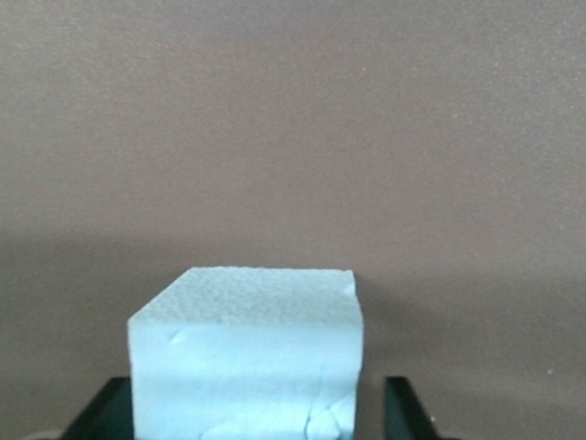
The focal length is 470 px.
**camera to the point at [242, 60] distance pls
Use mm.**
Estimated at 159 mm.

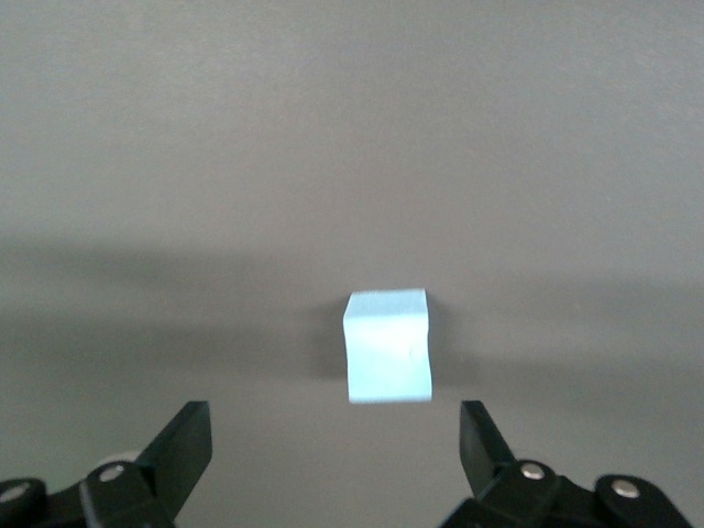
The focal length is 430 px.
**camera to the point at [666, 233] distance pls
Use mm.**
Estimated at 309 mm.

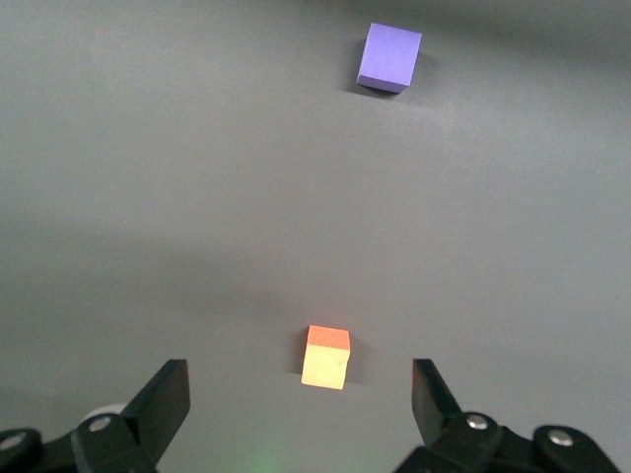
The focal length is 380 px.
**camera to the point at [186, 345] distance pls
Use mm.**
Estimated at 592 mm.

